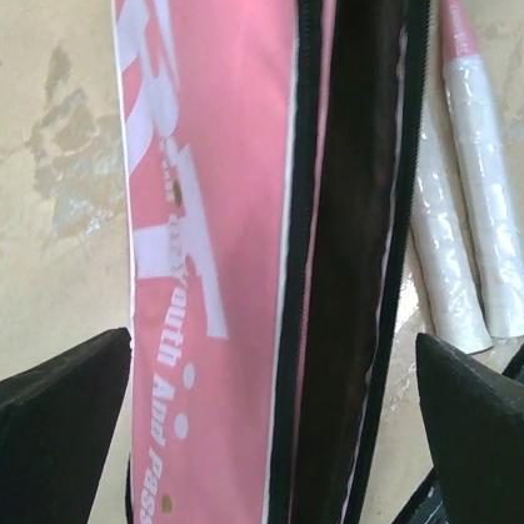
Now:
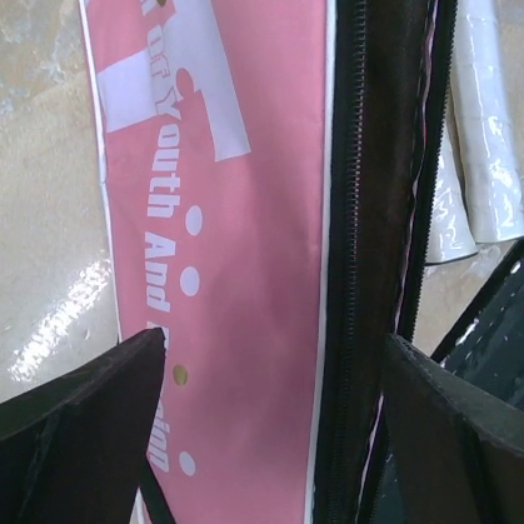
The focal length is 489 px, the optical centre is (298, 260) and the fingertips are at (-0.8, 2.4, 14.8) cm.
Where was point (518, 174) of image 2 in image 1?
out of view
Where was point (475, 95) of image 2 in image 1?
[485, 210]
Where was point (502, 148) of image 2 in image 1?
[511, 254]
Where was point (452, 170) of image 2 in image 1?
[467, 274]
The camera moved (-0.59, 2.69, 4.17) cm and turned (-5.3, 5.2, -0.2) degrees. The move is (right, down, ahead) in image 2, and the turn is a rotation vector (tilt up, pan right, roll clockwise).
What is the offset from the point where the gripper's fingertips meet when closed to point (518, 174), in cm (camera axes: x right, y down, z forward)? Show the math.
Same point in image 1: out of view, so can't triangulate
Depth: about 24.4 cm
Right of the camera = (x - centre x) * depth / focal length = (518 - 298) * 24.4 / 489 = 11.0 cm
Down from the camera = (y - centre y) * depth / focal length = (174 - 260) * 24.4 / 489 = -4.3 cm
Offset = (right, down, depth) - fingertips = (11.0, -4.3, 24.4) - (-0.8, 2.4, 14.8) = (11.8, -6.7, 9.6) cm
Is that point where the fingertips would close? no
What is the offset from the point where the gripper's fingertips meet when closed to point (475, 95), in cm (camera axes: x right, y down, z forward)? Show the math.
Same point in image 1: (485, 210)
Lens distortion: small
With the camera's turn undone = (485, 210) rotated by (5.3, -5.2, 0.2) degrees = (438, 166)
Parallax in y = 166 - 95 = 71 px
Pixels from centre = 166 - 260 = -94 px
Depth = (focal length * move down - pixels from centre * move ahead) / parallax = (489 * 2.69 - (-94) * 4.17) / 71 = (1315.41 - (-391.98)) / 71 = 1707.39 / 71 = 24.0 cm
Right of the camera = (x - centre x) * depth / focal length = (475 - 298) * 24.0 / 489 = 8.7 cm
Down from the camera = (y - centre y) * depth / focal length = (95 - 260) * 24.0 / 489 = -8.1 cm
Offset = (right, down, depth) - fingertips = (8.7, -8.1, 24.0) - (-0.8, 2.4, 14.8) = (9.5, -10.5, 9.2) cm
Is that point where the fingertips would close? no
